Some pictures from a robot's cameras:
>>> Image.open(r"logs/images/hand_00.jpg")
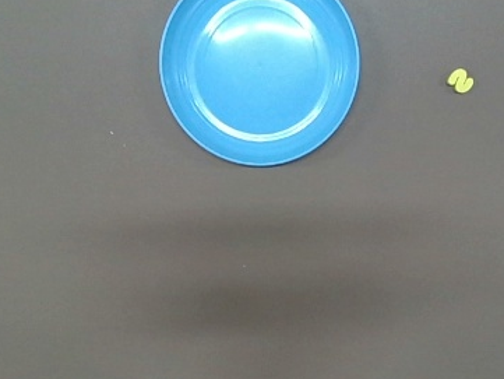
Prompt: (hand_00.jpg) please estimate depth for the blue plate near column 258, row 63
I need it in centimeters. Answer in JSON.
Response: {"result_cm": 55.2}

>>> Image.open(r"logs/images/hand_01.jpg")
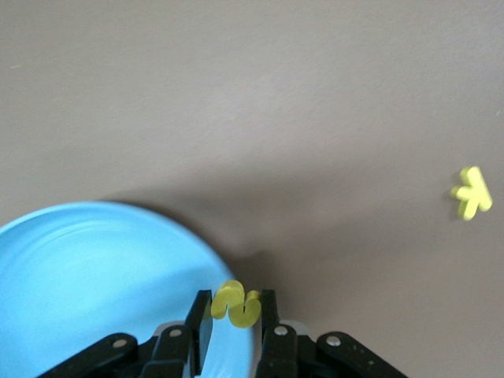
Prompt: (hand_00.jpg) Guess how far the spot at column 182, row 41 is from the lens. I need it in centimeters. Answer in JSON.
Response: {"result_cm": 54.6}

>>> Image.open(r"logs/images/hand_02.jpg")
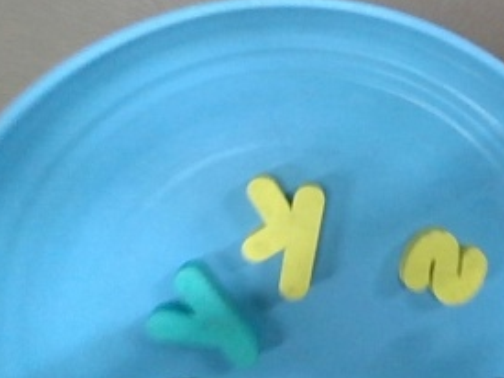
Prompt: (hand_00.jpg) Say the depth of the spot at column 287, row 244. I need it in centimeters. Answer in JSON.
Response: {"result_cm": 59.2}

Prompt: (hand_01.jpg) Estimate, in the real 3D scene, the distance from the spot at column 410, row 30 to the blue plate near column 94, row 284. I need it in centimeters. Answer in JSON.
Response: {"result_cm": 27.8}

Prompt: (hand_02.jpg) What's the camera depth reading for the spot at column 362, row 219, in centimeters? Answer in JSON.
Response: {"result_cm": 20.9}

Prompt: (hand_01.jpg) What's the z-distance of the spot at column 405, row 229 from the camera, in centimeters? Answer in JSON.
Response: {"result_cm": 22.4}

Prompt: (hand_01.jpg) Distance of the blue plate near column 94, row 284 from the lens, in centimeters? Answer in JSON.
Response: {"result_cm": 21.0}

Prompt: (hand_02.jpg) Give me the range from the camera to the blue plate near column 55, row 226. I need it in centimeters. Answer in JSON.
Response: {"result_cm": 21.0}

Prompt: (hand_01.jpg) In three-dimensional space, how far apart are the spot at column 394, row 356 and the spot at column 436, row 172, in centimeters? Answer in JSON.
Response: {"result_cm": 14.5}

